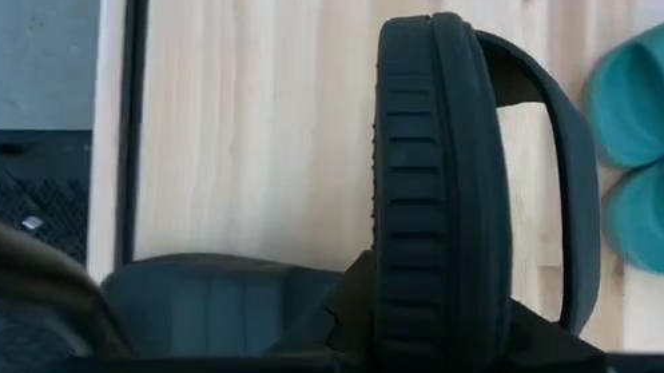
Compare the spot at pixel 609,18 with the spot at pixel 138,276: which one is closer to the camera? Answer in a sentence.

The nearer to the camera, of the spot at pixel 609,18 and the spot at pixel 138,276, is the spot at pixel 138,276.

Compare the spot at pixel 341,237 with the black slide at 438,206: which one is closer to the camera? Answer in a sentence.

The nearer to the camera, of the spot at pixel 341,237 and the black slide at 438,206, is the black slide at 438,206.

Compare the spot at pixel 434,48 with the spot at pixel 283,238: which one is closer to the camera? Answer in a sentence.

The nearer to the camera, of the spot at pixel 434,48 and the spot at pixel 283,238, is the spot at pixel 434,48.

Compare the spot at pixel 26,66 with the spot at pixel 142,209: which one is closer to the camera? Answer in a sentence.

The nearer to the camera, of the spot at pixel 26,66 and the spot at pixel 142,209, is the spot at pixel 142,209.

